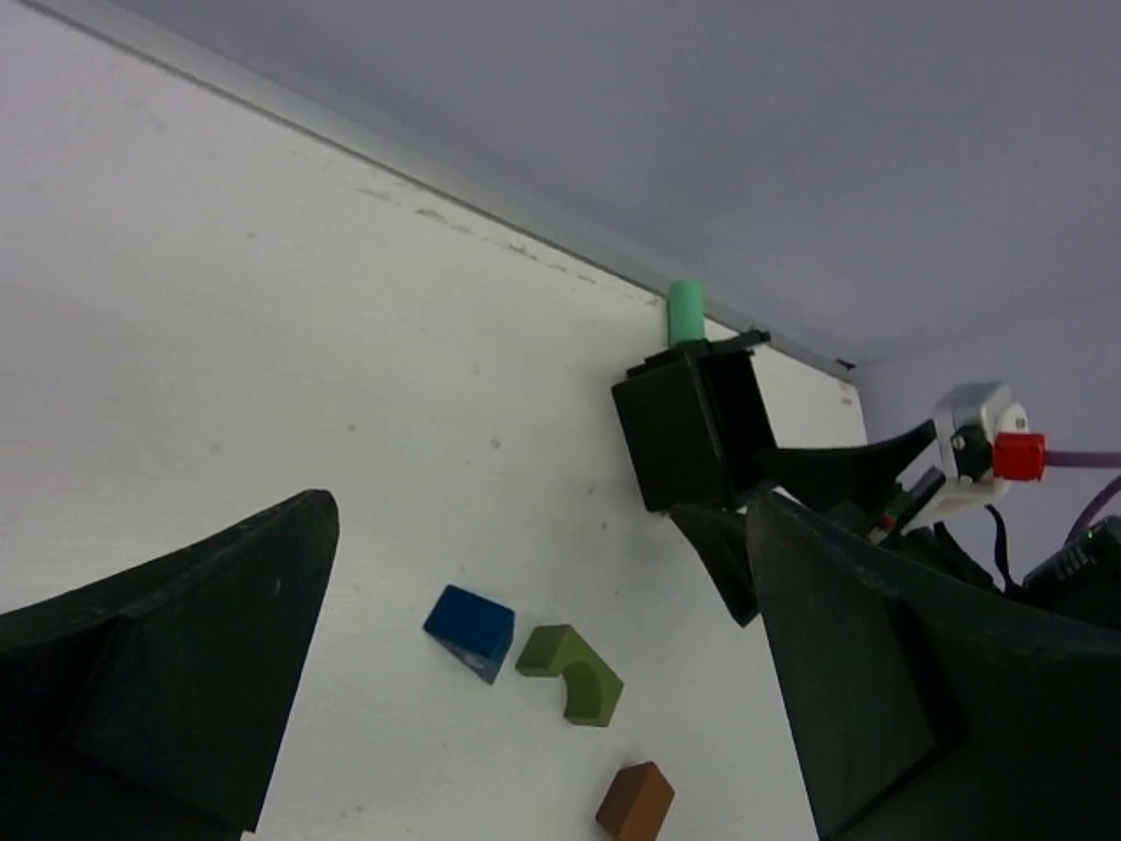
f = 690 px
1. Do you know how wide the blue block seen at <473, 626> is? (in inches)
Approximately 1.8 inches
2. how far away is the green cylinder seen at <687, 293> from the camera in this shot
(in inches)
Approximately 23.5 inches
